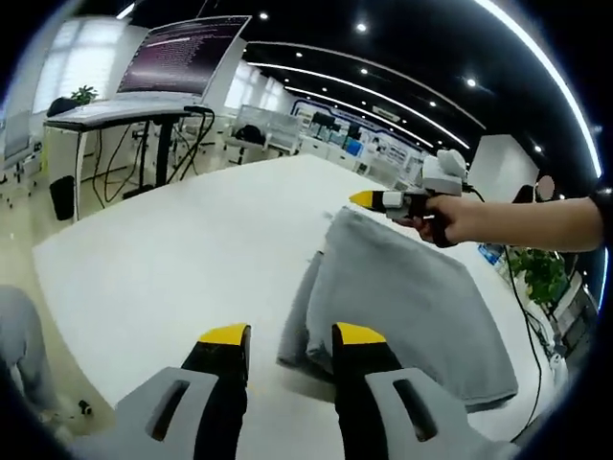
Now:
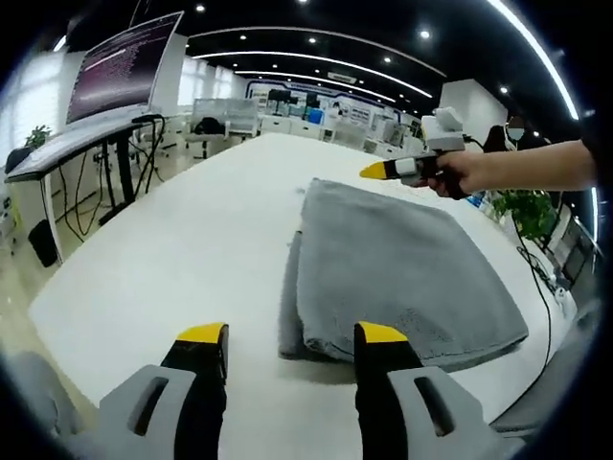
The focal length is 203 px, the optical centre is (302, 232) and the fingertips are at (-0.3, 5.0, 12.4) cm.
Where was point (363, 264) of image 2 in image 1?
[373, 295]
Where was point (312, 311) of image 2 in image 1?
[320, 325]
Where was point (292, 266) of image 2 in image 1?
[308, 281]
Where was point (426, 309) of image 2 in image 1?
[423, 347]
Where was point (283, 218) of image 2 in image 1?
[307, 237]
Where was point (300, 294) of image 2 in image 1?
[311, 307]
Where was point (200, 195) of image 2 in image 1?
[232, 197]
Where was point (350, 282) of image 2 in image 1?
[358, 307]
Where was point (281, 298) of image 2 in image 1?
[292, 307]
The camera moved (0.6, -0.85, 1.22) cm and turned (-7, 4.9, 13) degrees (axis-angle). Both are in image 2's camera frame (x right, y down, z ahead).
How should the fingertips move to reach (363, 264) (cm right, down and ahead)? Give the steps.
In image 1: (373, 295)
Lens distortion: too large to triangulate
Estimated depth ~ 20.6 cm
Right of the camera ~ 6.5 cm
Down from the camera ~ 3.4 cm
Offset = (right, down, depth) - fingertips = (6.5, 3.4, 20.6) - (-0.3, 5.0, 12.4) = (6.8, -1.6, 8.2) cm
If I closed now, would that point be between the fingertips? no
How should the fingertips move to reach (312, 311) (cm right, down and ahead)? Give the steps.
In image 1: (320, 325)
Lens distortion: too large to triangulate
Estimated depth ~ 13.7 cm
Right of the camera ~ 0.7 cm
Down from the camera ~ 5.7 cm
Offset = (right, down, depth) - fingertips = (0.7, 5.7, 13.7) - (-0.3, 5.0, 12.4) = (1.0, 0.7, 1.3) cm
If I closed now, would that point be between the fingertips? maybe
